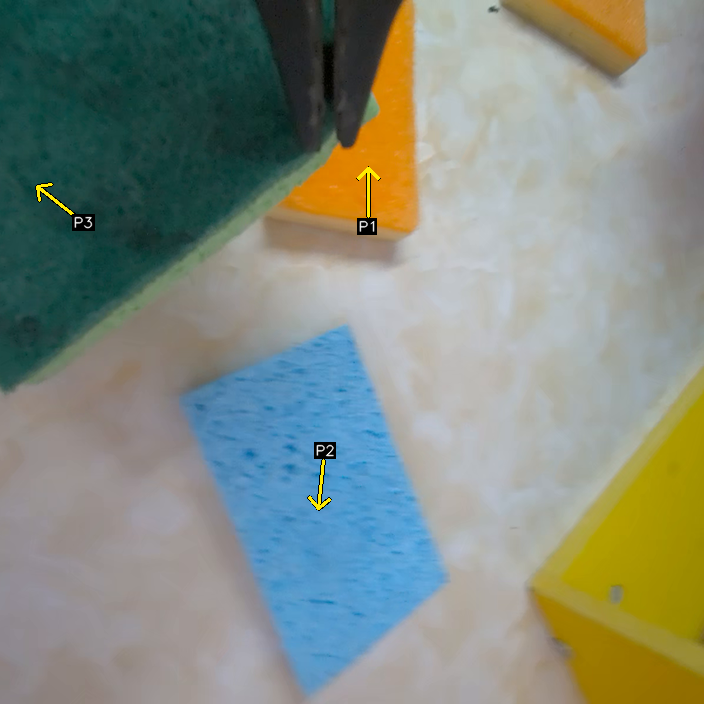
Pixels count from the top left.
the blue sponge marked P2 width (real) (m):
0.074
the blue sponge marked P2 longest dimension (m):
0.117
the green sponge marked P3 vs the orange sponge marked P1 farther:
orange sponge
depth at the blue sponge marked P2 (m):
0.158
